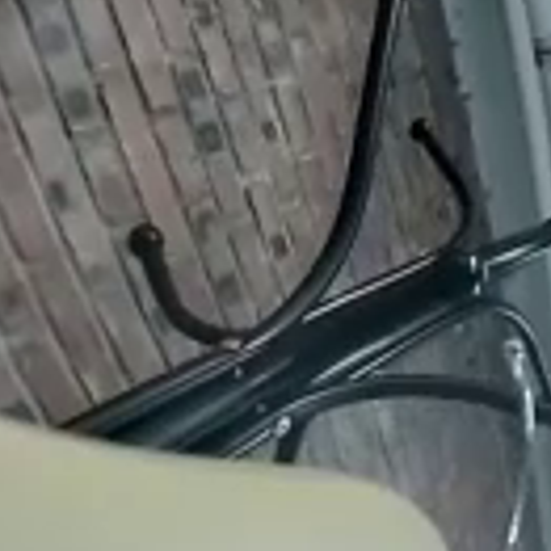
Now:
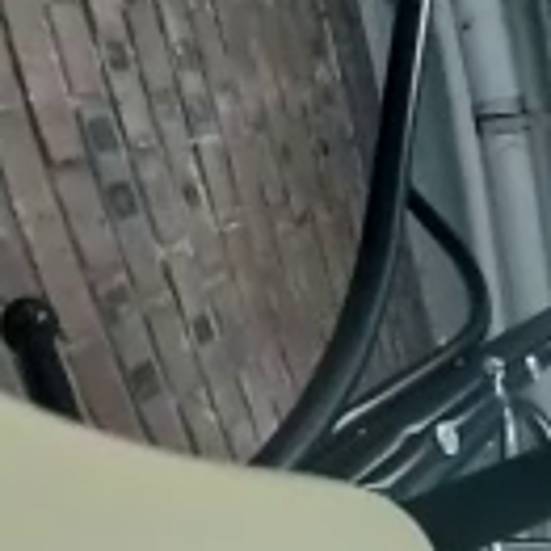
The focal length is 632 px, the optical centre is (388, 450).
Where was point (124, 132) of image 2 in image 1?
[210, 80]
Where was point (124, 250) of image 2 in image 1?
[212, 180]
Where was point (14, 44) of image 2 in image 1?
[116, 11]
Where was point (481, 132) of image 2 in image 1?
[541, 65]
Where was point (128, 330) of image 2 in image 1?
[215, 247]
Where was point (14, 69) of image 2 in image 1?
[117, 32]
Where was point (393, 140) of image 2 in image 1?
[367, 123]
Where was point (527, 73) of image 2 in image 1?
out of view
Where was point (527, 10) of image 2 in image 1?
out of view
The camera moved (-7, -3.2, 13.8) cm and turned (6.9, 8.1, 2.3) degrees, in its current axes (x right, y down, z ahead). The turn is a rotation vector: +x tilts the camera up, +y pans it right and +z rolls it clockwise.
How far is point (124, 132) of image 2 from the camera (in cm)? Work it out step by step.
Match in image 1: (210, 80)
Lens distortion: too large to triangulate
Estimated depth ≈ 68.4 cm
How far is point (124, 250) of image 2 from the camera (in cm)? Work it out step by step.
Match in image 1: (212, 180)
Lens distortion: too large to triangulate
Estimated depth ≈ 69.9 cm
